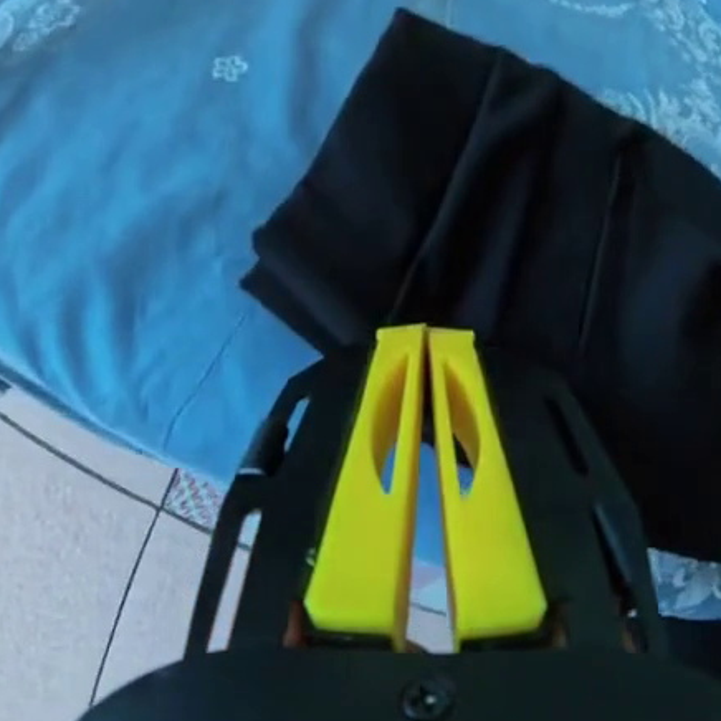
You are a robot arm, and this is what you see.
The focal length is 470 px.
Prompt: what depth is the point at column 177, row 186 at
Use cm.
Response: 30.1 centimeters

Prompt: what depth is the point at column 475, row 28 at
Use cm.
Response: 40.8 centimeters

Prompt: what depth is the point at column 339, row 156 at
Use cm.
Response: 25.7 centimeters

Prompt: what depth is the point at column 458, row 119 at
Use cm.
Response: 27.0 centimeters

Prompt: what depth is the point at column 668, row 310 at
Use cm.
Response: 28.5 centimeters

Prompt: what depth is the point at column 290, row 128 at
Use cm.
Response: 32.7 centimeters

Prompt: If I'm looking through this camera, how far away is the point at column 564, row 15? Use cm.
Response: 45.0 centimeters

